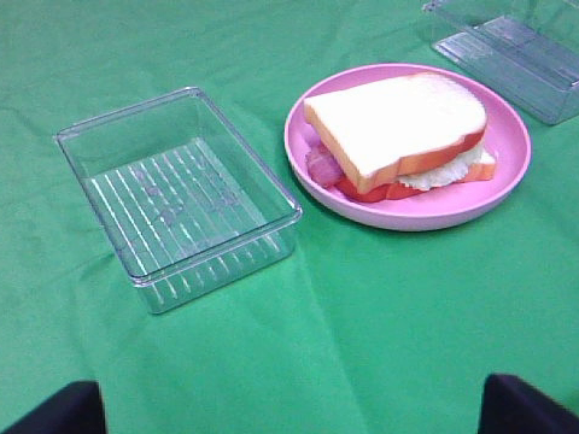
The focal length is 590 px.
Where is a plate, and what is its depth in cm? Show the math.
Position in the image: (449, 205)
Edge pixels: (285, 147), (530, 147)
Size in pixels = 530 - 285 = 245 px
Actual size ≈ 20.8 cm
Distance = focal length * actual size / size in pixels = 590 * 20.8 / 245 = 50.1 cm
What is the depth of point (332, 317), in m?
0.43
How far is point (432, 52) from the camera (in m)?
0.66
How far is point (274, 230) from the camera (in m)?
0.43
